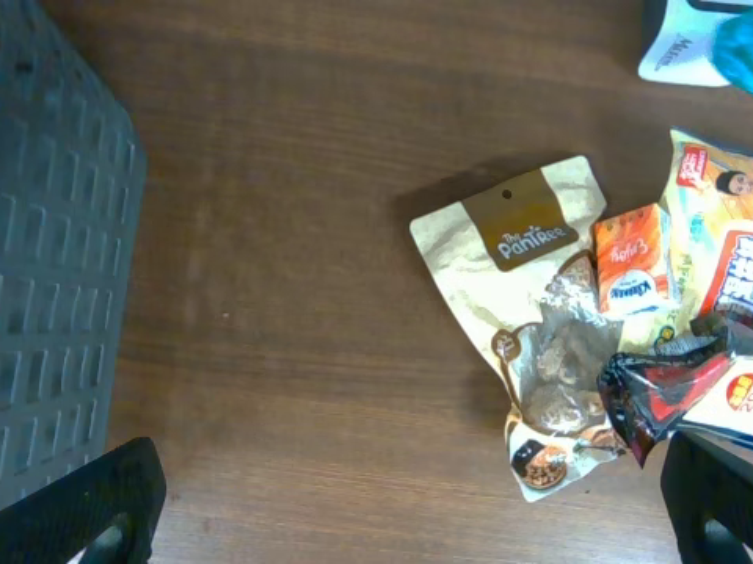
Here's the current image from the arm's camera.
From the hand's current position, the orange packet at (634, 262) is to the right.
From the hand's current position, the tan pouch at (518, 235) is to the right.
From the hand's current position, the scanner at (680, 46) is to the right.
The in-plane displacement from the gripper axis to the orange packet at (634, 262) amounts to 15.2 cm right and 7.1 cm down.
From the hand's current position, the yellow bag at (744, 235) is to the right.
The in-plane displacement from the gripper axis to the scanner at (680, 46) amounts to 19.8 cm right and 6.5 cm up.
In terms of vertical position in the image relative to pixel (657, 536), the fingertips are further up.
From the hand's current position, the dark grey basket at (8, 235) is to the left.
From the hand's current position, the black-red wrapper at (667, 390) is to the right.
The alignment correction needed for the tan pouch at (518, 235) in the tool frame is 7.4 cm right and 6.0 cm down.
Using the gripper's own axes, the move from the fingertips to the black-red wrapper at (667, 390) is 17.0 cm right, 14.5 cm down and 20.6 cm forward.
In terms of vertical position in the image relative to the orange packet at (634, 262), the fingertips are further down.
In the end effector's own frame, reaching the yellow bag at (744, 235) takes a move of 23.0 cm right, 5.4 cm down and 26.3 cm forward.
